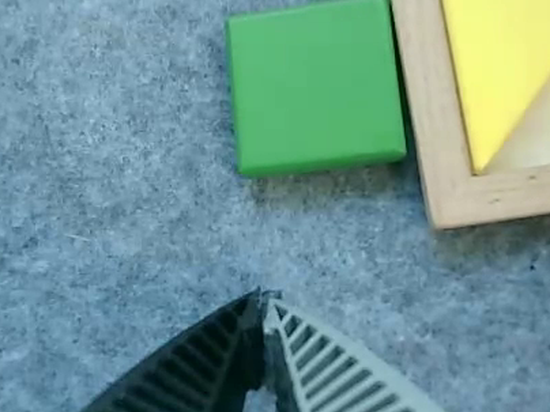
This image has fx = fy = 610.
How wide do my fingers need to spread to hold the green square located at (x=315, y=74)?
Roughly 33 millimetres.
Tell me the distance between the camera and the green square located at (x=315, y=74).
Roughly 124 millimetres.
